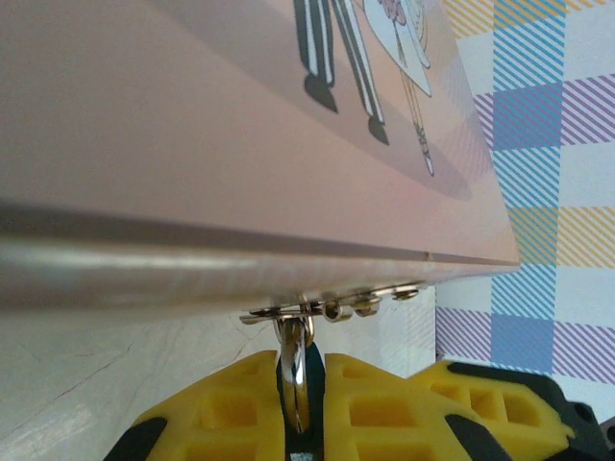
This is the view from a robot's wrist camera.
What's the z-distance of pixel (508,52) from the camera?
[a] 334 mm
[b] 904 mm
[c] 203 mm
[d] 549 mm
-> d
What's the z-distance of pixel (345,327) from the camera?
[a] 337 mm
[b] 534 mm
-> a
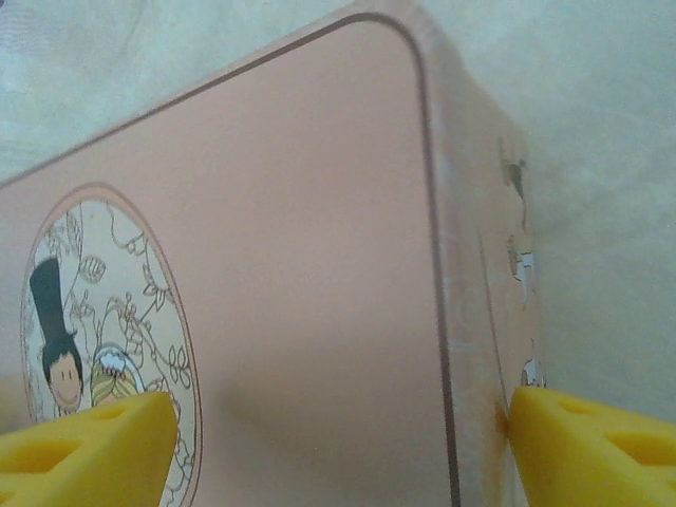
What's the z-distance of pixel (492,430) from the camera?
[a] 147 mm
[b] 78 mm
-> b
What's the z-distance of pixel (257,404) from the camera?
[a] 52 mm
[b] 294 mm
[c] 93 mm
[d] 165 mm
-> c
